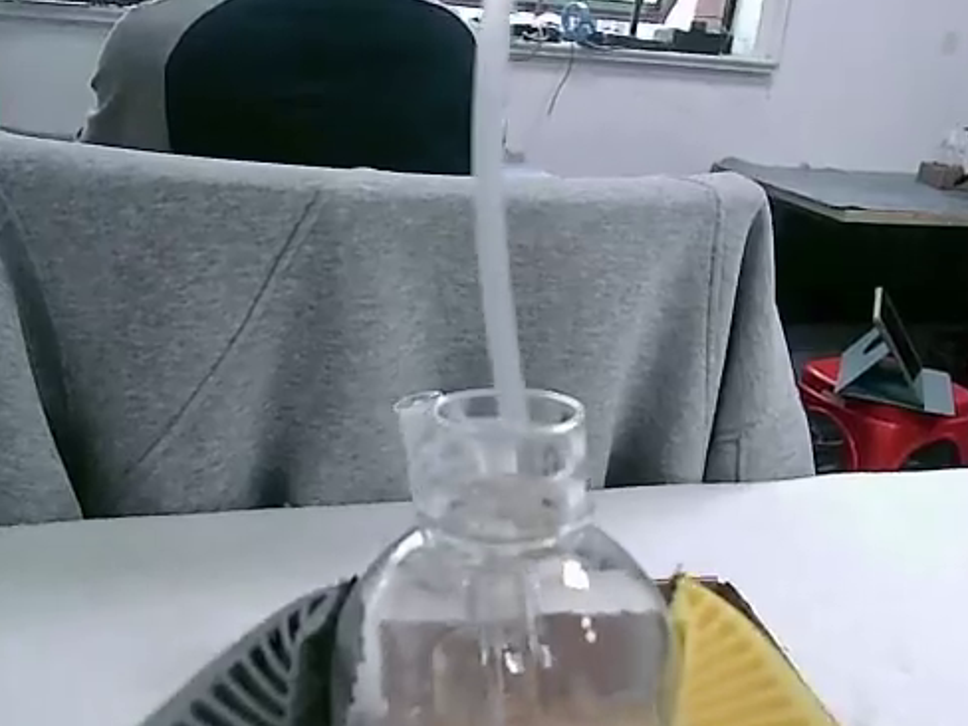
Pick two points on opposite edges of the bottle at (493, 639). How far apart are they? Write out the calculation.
Physical size ≈ 4.0 cm
Endpoints: (338, 639), (671, 639)
Apparent size = 671 − 338 = 333 px
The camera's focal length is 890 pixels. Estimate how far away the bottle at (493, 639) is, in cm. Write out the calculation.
Depth = focal length × physical size ÷ apparent size = 890 × 4.0 ÷ 333 = 10.7 cm
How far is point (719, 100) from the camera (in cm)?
224.6
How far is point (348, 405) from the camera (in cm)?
50.9
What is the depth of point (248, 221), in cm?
45.5
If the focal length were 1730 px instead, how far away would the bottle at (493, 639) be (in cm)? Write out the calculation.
Depth = focal length × physical size ÷ apparent size = 1730 × 4.0 ÷ 333 = 20.8 cm
